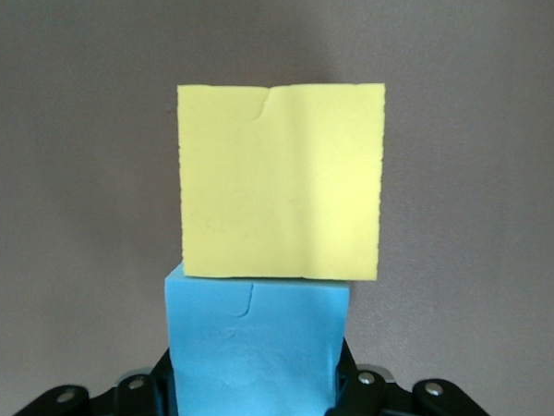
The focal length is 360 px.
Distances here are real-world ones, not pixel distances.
Give me the direct distance from the spot at pixel (295,55) to the spot at pixel (458,251). Roughly is fine. Answer in a sentence.

distance from the spot at pixel (295,55) to the spot at pixel (458,251) is roughly 12 cm

Give me the direct distance from the spot at pixel (475,293) to the spot at pixel (399,238). Roughly is fine. Answer in a sentence.

distance from the spot at pixel (475,293) to the spot at pixel (399,238) is roughly 5 cm

Give me the direct distance from the spot at pixel (144,225) to the spot at pixel (18,356). Roughly is fine. Answer in a sentence.

distance from the spot at pixel (144,225) to the spot at pixel (18,356) is roughly 10 cm

please estimate depth for the spot at pixel (238,60)
Roughly is fine. Answer in a sentence.

The camera sees the spot at pixel (238,60) at a depth of 16 cm.

Depth comparison between the spot at pixel (18,356) and the spot at pixel (295,55): which is farther? Answer in a sentence.

Of the spot at pixel (18,356) and the spot at pixel (295,55), the more distant from the viewpoint is the spot at pixel (18,356).

What's the z-distance of the spot at pixel (458,251) from the camera? Roughly is fine. Answer in a sentence.

The z-distance from the camera to the spot at pixel (458,251) is 17 cm.

